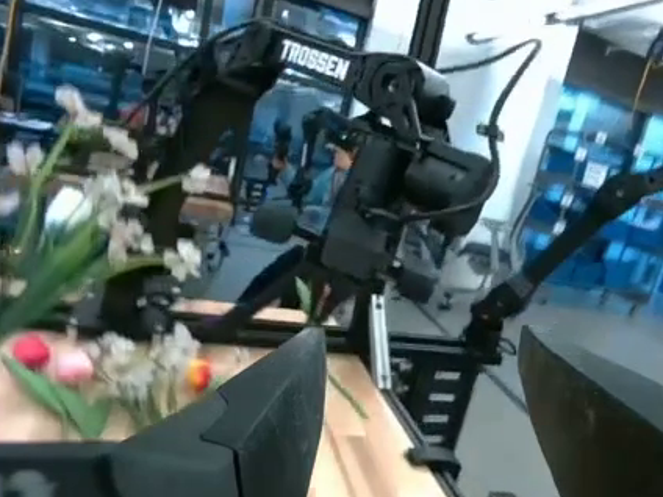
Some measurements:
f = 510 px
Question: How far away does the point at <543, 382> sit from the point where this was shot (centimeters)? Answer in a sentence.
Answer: The point at <543, 382> has a depth from the camera of 8.8 cm.

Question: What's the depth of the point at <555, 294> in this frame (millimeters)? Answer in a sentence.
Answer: The estimated depth of the point at <555, 294> from the camera is 5196 mm.

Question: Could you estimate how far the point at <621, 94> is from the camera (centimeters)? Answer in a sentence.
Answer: The point at <621, 94> sits 476.4 cm from the camera.

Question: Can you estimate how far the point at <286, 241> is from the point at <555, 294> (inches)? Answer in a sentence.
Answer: The estimated distance from the point at <286, 241> to the point at <555, 294> is 209.8 in.

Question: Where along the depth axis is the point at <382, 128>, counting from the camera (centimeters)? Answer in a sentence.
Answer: The distance from the camera to the point at <382, 128> is 47.4 cm.

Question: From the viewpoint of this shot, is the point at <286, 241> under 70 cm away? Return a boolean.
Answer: true

